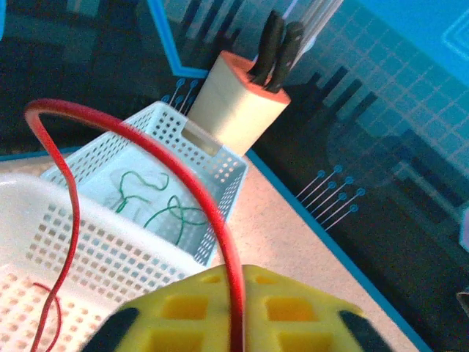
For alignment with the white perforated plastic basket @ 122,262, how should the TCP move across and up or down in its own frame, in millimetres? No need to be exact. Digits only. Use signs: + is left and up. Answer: +121, -144
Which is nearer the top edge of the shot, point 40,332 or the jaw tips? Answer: the jaw tips
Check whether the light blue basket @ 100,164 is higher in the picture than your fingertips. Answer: yes
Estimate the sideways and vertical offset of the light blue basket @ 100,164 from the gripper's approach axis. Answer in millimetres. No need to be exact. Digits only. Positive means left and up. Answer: +214, -110
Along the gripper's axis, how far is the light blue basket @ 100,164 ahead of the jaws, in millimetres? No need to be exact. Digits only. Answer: 325
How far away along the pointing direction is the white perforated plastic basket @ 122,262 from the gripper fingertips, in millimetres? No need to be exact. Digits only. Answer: 155
